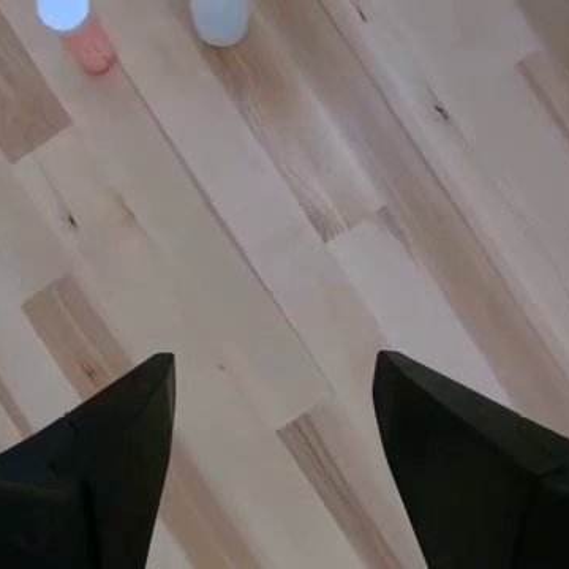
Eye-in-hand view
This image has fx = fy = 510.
Q: What three-part shift, in the hand's frame, reaches the stubby white bottle at pixel (x=225, y=26)? In m, please. Answer in a sentence.
A: Relative to the gripper's fingertips, the stubby white bottle at pixel (x=225, y=26) is positioned 0.012 meters to the left, 0.093 meters up and 0.223 meters forward.
Q: What three-part shift, in the hand's frame, reaches the orange vial? In m, please. Answer in a sentence.
A: Relative to the gripper's fingertips, the orange vial is positioned 0.087 meters to the left, 0.083 meters up and 0.209 meters forward.
